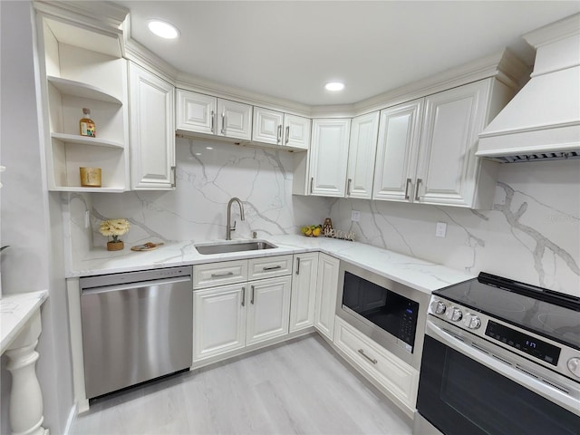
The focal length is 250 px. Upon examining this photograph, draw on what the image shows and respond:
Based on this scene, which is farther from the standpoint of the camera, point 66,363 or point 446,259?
point 446,259

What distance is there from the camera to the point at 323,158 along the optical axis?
100 inches

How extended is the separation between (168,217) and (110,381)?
1.25m

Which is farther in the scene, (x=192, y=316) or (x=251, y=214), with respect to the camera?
(x=251, y=214)

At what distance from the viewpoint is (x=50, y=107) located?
1.25m

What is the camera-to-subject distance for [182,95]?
1933 mm

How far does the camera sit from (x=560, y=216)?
1.42 m

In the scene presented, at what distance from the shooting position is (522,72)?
1573 mm

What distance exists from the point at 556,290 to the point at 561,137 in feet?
2.95

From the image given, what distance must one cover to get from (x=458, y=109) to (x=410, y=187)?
0.58 meters

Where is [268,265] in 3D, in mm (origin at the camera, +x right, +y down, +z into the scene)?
(-181, 412, 2119)

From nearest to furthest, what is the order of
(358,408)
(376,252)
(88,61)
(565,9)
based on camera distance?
(565,9) → (88,61) → (358,408) → (376,252)

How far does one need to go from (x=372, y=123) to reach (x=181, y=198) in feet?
6.12

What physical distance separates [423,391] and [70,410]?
6.86 feet

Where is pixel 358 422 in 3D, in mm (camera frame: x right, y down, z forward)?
(441, 1324, 1607)

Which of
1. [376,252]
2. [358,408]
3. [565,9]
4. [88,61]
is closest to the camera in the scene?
[565,9]

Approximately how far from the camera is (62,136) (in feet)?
4.17

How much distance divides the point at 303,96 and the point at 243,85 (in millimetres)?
538

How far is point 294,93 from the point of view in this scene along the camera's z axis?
2201 millimetres

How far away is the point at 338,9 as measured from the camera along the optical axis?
1.16 m

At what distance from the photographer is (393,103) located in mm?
2043

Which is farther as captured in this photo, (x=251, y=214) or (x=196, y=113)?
(x=251, y=214)

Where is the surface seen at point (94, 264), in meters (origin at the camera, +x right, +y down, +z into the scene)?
(-1.24, 0.30, 1.58)
